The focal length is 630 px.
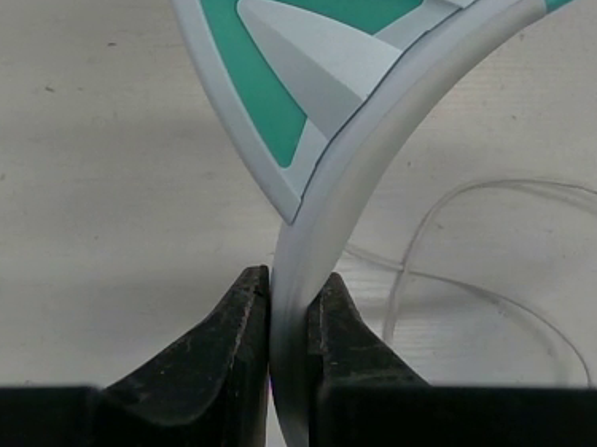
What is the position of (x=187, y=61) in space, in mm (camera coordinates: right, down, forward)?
(-49, -72, 277)

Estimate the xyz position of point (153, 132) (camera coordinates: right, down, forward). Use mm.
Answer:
(-64, -40, 279)

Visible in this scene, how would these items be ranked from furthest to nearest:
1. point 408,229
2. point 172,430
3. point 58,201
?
1. point 408,229
2. point 58,201
3. point 172,430

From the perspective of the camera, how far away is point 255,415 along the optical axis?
9.2 centimetres

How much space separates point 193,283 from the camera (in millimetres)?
289

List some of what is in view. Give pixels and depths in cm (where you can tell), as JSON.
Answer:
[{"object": "pale headband", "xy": [370, 120], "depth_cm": 10.7}, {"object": "cat ear", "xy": [300, 35], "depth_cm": 10.4}, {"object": "thin white cable", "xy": [516, 183]}]

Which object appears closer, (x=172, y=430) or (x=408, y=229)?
(x=172, y=430)

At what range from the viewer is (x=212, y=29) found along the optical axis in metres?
0.105

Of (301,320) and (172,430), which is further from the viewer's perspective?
(301,320)

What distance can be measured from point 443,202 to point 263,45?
0.210m

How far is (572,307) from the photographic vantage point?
0.317m

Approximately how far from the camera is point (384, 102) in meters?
0.105

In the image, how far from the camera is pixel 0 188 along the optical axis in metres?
0.273

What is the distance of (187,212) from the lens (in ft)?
0.935

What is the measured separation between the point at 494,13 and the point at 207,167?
0.199 metres

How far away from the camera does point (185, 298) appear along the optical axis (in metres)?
0.290

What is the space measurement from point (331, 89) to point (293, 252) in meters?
0.031
